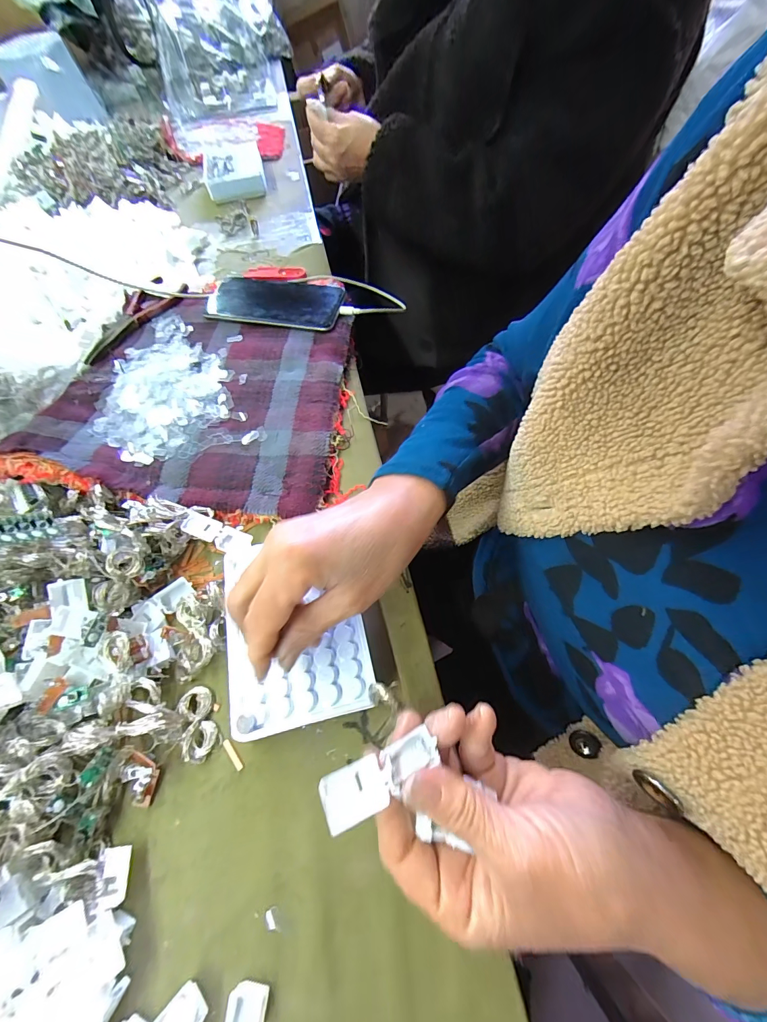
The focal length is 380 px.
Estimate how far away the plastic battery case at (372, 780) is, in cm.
17.5
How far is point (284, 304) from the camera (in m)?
0.456
